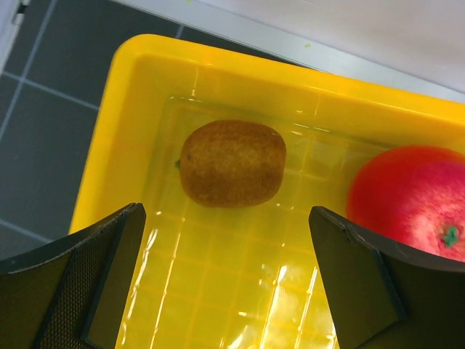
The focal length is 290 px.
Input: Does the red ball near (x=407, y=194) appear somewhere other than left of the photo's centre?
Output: yes
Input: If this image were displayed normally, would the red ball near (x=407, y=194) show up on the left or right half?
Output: right
